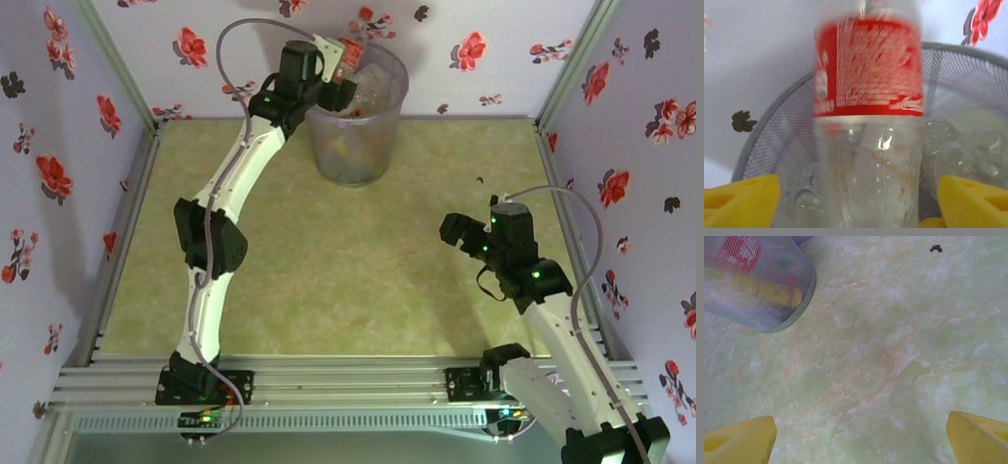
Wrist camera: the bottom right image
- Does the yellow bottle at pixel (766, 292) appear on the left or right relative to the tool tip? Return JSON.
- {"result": "left"}
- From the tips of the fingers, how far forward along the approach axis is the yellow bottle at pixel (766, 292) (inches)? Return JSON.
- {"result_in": 10.8}
